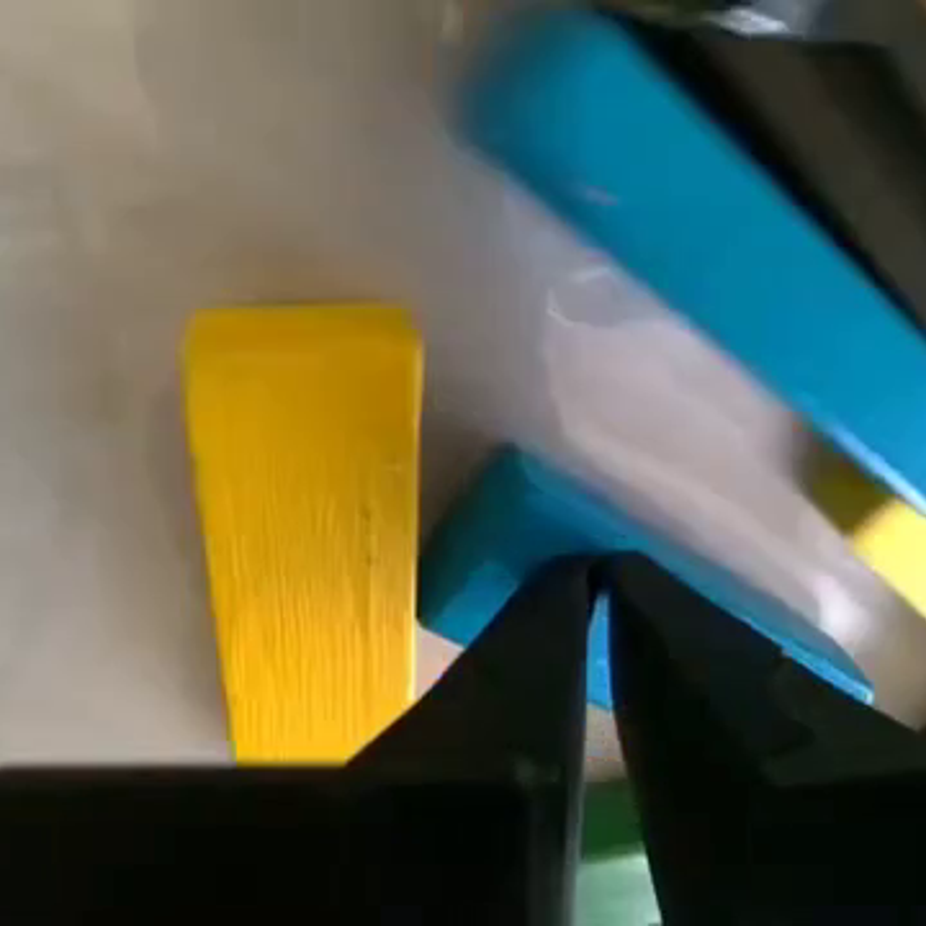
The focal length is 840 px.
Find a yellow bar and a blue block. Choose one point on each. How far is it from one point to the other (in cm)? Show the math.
Yellow bar: pixel (302, 371), depth: about 8.6 cm
Blue block: pixel (587, 124), depth: about 7.8 cm
Gap in the image plane: about 3.6 cm
Depth gap = 8.6 - 7.8 = 0.8 cm
Total distance = sqrt(gap in the image plane^2 + depth gap^2) = sqrt(3.6^2 + 0.8^2) = 3.7 cm
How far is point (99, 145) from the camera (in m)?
0.088
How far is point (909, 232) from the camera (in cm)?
8.9
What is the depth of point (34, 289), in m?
0.094
